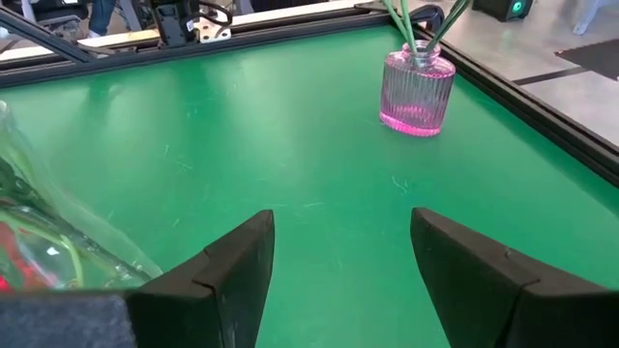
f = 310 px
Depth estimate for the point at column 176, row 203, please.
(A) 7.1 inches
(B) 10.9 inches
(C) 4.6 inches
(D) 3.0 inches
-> B
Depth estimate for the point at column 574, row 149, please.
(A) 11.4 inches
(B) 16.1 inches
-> A
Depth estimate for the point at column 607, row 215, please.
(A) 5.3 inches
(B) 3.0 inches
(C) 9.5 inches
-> C
